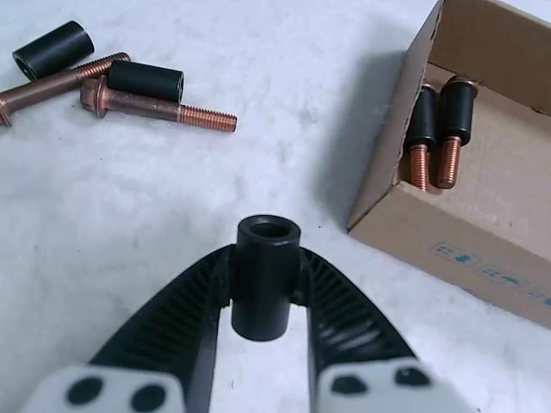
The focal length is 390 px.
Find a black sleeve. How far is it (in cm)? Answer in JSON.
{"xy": [265, 275], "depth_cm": 11.8}
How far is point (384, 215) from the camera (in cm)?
15.9
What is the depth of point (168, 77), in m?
0.188
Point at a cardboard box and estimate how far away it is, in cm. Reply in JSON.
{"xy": [456, 233], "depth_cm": 15.0}
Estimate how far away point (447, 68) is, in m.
0.248
